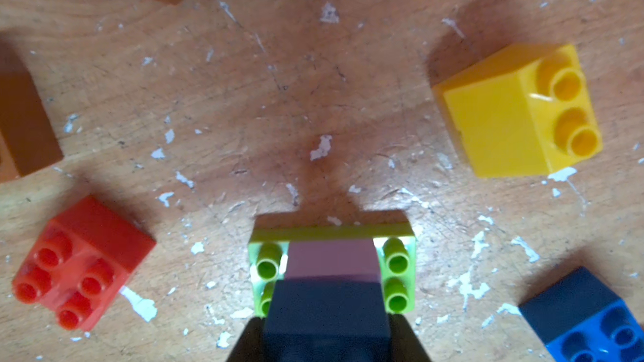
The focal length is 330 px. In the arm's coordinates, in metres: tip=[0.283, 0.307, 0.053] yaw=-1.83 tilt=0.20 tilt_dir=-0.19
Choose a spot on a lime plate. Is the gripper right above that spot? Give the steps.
Lime plate: at (399, 267)
Going straight down, the gripper lands at: (329, 333)
Error right in the image ≈ 0.025 m
Error up in the image ≈ 0.003 m
Image right, in the arm's axes = (cos(yaw), sin(yaw)) = (cos(-1.83), sin(-1.83)) = (-0.256, -0.967)
Image up, in the arm's axes = (-sin(yaw), cos(yaw)) = (0.967, -0.256)
Move = error right * image right + error up * image up = 0.025 * (-0.256, -0.967) + 0.003 * (0.967, -0.256) = (-0.003, -0.025) m
Goal = tip + move = (0.283, 0.307) + (-0.003, -0.025) = (0.280, 0.282) m
Distance to move = sqrt((-0.003)^2 + (-0.025)^2) = 0.025 m
Lined up (within 0.02 m)? 0.025 >= 0.02, so no
